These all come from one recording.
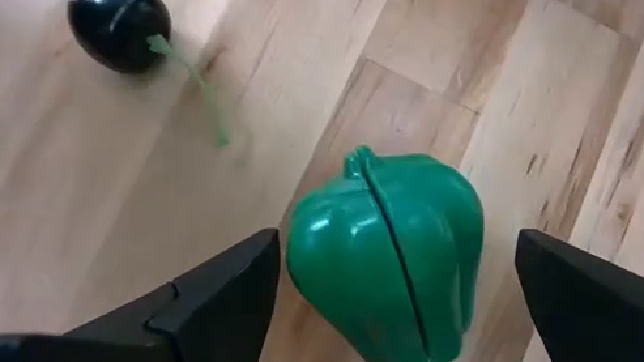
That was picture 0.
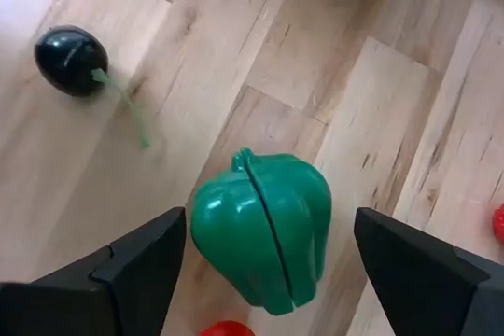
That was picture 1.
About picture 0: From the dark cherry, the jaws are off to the right as seen in the photo.
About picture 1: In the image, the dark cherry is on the left.
